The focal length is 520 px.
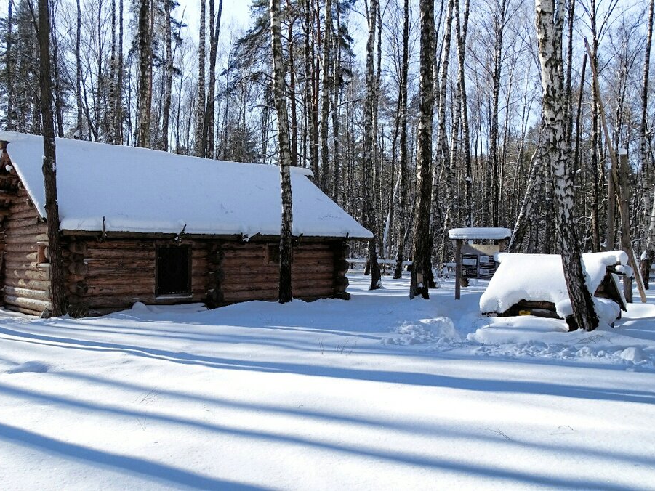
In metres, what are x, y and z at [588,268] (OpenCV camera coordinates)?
(4.77, 0.42, 9.93)

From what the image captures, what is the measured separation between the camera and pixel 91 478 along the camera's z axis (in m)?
3.18

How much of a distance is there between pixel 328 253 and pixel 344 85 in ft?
42.4

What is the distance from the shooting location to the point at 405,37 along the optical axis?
64.0 ft

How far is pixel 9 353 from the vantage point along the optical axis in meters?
6.75

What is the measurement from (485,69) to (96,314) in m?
25.1

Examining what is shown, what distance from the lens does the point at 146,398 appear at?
4.85 meters

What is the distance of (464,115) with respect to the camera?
26154 mm

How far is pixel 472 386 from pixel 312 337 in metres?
3.46

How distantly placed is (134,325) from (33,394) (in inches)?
187

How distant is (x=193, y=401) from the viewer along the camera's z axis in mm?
4768

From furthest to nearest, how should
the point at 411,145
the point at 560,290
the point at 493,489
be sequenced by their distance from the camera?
1. the point at 411,145
2. the point at 560,290
3. the point at 493,489

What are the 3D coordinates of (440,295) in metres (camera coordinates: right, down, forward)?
(3.31, 1.46, 15.61)

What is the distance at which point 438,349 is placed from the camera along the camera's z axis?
7.28 m

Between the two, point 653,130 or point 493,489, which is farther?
point 653,130

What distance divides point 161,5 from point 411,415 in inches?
1063

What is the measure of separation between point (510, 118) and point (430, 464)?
113ft

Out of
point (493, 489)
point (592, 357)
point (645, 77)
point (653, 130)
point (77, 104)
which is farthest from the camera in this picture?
point (77, 104)

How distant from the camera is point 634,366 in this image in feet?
20.3

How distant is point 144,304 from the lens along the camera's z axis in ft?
39.8

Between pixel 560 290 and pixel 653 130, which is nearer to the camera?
pixel 560 290

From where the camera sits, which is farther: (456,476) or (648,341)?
(648,341)

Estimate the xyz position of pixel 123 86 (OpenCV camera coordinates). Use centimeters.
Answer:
(-1249, -971, 3111)
